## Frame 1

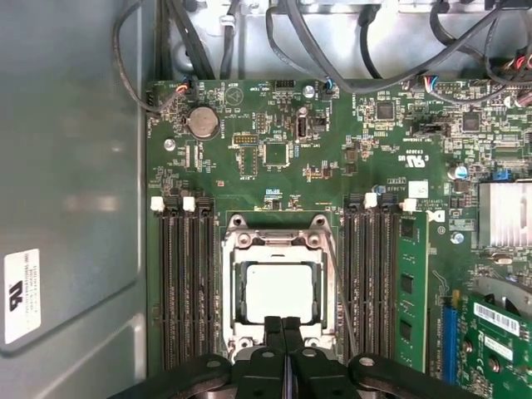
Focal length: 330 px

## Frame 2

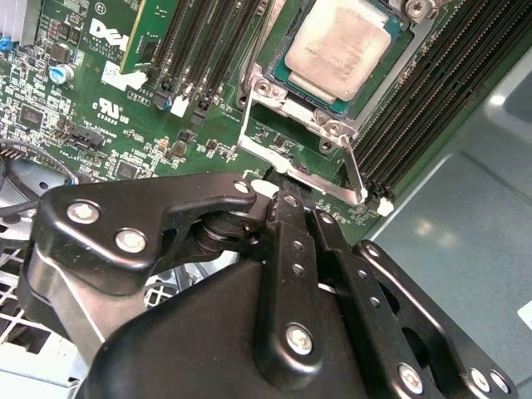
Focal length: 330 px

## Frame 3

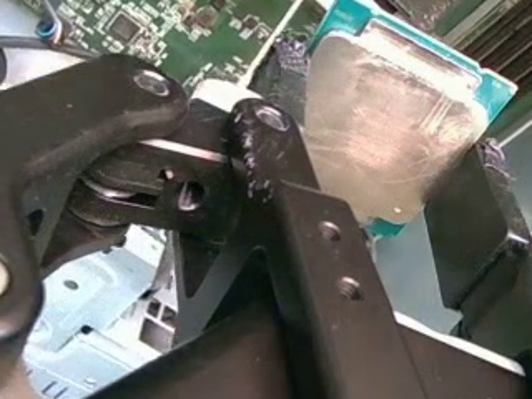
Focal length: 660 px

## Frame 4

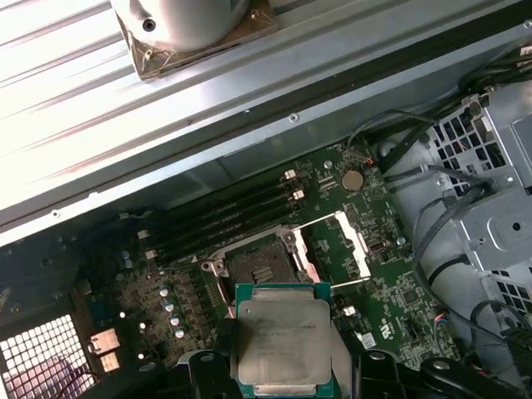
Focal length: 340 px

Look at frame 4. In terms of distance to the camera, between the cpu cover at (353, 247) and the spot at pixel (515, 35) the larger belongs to the cpu cover at (353, 247).
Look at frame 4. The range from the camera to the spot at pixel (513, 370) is 29.6cm.
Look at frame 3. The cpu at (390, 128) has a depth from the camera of 14.4cm.
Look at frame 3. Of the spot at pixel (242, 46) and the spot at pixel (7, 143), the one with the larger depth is the spot at pixel (242, 46).
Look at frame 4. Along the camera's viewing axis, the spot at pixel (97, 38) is 37.4cm out.
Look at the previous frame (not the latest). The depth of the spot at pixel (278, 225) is 8.6cm.
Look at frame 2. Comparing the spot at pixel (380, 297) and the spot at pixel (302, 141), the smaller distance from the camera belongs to the spot at pixel (380, 297).
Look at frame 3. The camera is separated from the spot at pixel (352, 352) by 7.0cm.
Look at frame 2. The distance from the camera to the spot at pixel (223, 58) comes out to 17.1cm.
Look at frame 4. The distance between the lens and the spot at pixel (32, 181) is 36.0cm.
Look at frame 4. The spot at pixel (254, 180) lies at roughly 32.8cm from the camera.
